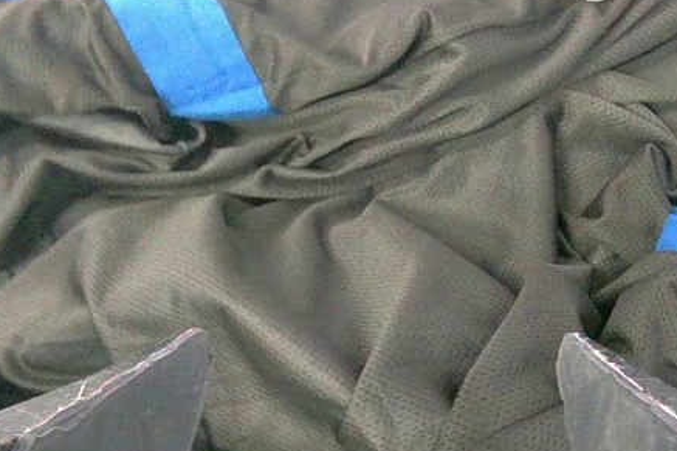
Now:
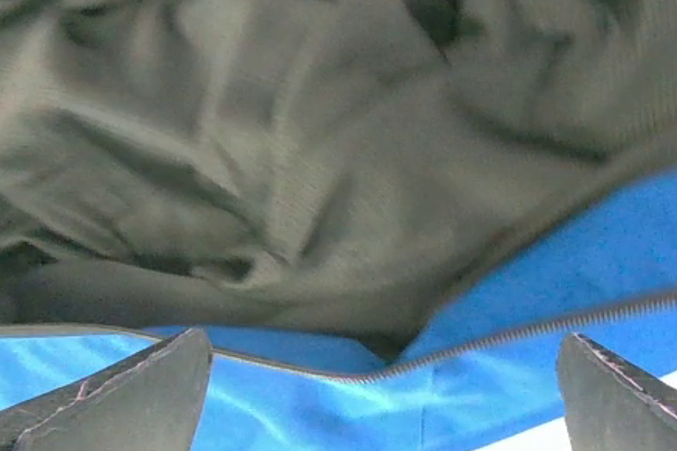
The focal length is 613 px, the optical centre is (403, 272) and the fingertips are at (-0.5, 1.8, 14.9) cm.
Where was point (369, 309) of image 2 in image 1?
out of view
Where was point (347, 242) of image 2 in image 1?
out of view
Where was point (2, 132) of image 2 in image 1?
[136, 293]
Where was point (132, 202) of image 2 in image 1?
[235, 397]
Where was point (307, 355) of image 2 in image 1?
out of view
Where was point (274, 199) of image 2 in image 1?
out of view
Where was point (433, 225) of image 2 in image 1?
out of view
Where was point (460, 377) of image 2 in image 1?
out of view
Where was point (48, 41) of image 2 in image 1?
[207, 217]
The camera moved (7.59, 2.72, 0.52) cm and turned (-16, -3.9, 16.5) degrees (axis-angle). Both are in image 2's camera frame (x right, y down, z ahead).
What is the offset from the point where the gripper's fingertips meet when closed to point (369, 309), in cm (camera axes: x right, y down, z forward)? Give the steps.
Same point in image 1: out of view, so can't triangulate
Depth by eye ~ 24.2 cm
Right of the camera = (x - centre x) * depth / focal length = (369 - 403) * 24.2 / 613 = -1.3 cm
Down from the camera = (y - centre y) * depth / focal length = (309 - 272) * 24.2 / 613 = 1.5 cm
From the fingertips = (right, down, depth) - fingertips = (-1.3, 1.5, 24.2) - (-0.5, 1.8, 14.9) = (-0.8, -0.3, 9.3) cm
Between the fingers? no
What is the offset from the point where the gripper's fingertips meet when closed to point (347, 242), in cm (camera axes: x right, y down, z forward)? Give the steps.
Same point in image 1: out of view, so can't triangulate
Depth by eye ~ 22.0 cm
Right of the camera = (x - centre x) * depth / focal length = (347 - 403) * 22.0 / 613 = -2.0 cm
Down from the camera = (y - centre y) * depth / focal length = (242 - 272) * 22.0 / 613 = -1.1 cm
From the fingertips = (right, down, depth) - fingertips = (-2.0, -1.1, 22.0) - (-0.5, 1.8, 14.9) = (-1.5, -2.9, 7.1) cm
Between the fingers? no
